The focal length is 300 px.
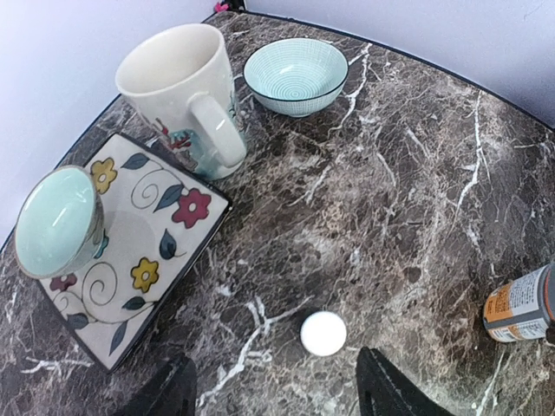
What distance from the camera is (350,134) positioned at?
12.24 inches

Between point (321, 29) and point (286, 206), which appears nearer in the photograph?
point (286, 206)

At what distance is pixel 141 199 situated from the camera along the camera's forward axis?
302 millimetres

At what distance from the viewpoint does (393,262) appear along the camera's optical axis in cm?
24.8

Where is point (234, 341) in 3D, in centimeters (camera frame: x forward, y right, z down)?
(23.8, -3.1, 11.4)

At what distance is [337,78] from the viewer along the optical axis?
11.59 inches

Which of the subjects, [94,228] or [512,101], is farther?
[512,101]

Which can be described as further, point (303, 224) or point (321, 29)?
point (321, 29)

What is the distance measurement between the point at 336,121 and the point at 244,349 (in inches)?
10.01

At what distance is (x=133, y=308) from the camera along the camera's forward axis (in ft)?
0.814

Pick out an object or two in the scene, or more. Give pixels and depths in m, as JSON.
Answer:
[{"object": "floral plate", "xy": [164, 216], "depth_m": 0.289}, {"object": "striped bowl", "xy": [296, 74], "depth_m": 0.328}, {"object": "small pale green bowl", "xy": [56, 222], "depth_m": 0.264}, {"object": "small white bottle", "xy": [323, 333], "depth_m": 0.179}, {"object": "mug", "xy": [179, 95], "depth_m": 0.189}]

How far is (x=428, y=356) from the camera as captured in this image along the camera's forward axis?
208 mm

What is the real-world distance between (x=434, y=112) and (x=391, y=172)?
11.2 centimetres

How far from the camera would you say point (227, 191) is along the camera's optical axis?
0.988 ft

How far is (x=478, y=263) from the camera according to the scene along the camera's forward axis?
233mm

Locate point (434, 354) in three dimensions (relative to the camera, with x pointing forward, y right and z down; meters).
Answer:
(0.207, 0.141, 0.125)

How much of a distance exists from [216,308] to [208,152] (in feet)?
0.455

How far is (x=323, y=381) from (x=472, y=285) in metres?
0.160
